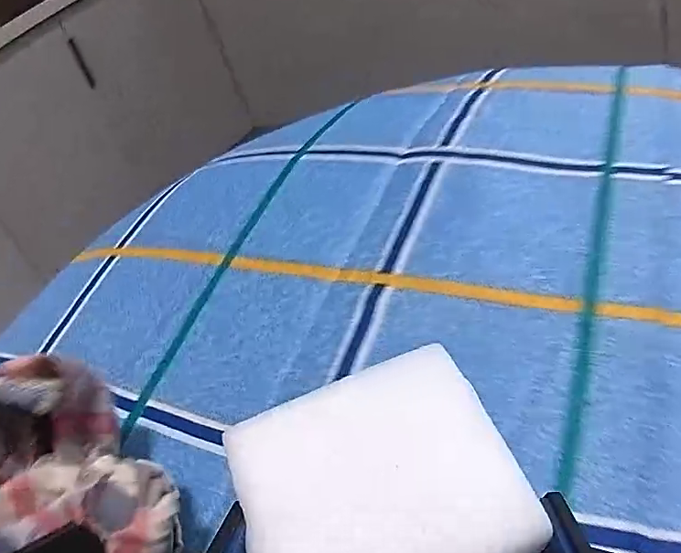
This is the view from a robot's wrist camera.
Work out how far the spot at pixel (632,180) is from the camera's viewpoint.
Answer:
21.6 centimeters.
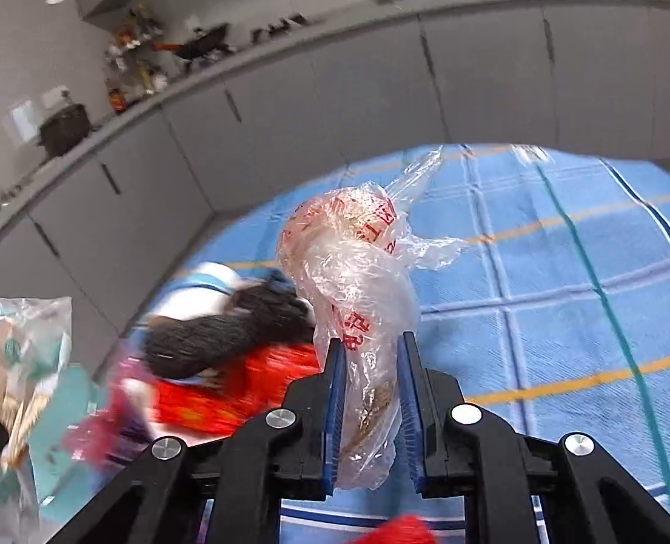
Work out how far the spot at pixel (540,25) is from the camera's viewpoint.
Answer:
91.5 centimeters.
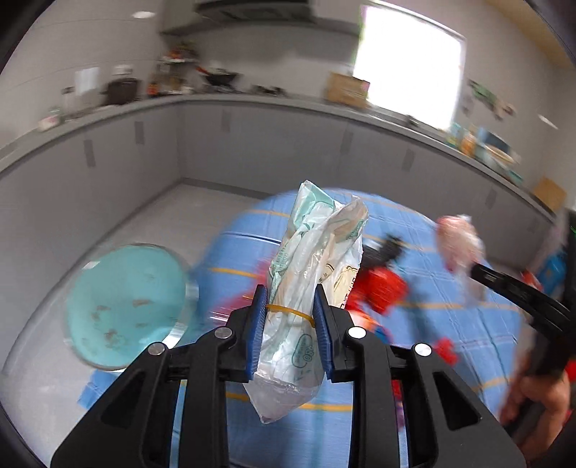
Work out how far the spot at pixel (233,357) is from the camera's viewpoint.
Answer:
6.6 centimeters.
